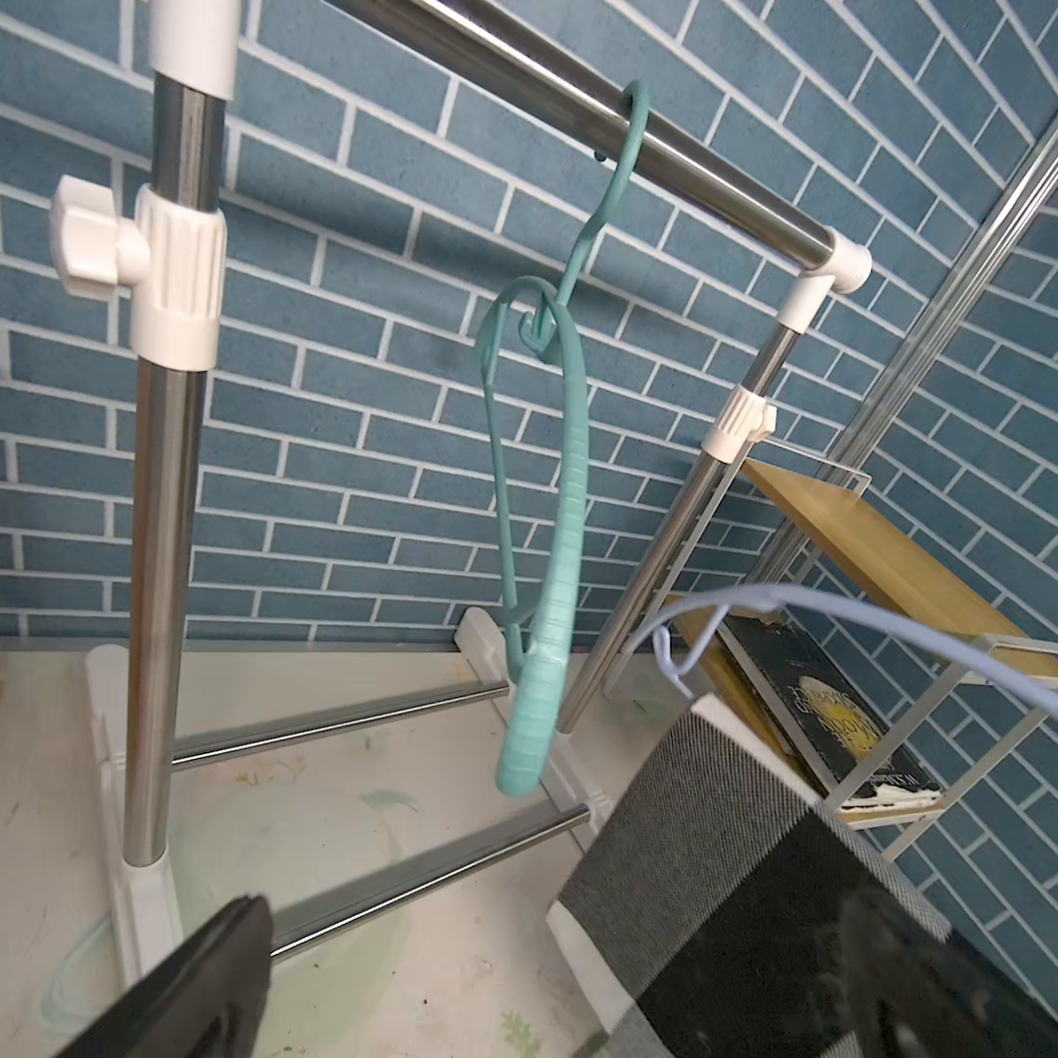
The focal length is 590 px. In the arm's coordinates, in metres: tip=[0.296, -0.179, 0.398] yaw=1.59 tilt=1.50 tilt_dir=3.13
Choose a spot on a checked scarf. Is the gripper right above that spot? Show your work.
Checked scarf: pixel (717, 852)
Where the gripper would land: below the image
Gap right in the image: about 0.161 m
Gap up in the image: about 0.141 m
Image right, in the arm's axes = (cos(yaw), sin(yaw)) = (cos(1.59), sin(1.59)) = (-0.019, 1.000)
Image up, in the arm's axes = (-sin(yaw), cos(yaw)) = (-1.000, -0.019)
Move = gap right * image right + gap up * image up = 0.161 * (-0.019, 1.000) + 0.141 * (-1.000, -0.019) = (-0.144, 0.158) m
Target = tip + move = (0.296, -0.179) + (-0.144, 0.158) = (0.152, -0.021) m
Length of the move = sqrt((-0.144)^2 + 0.158^2) = 0.214 m
Lined up (within 0.02 m)? 0.214 >= 0.02, so no
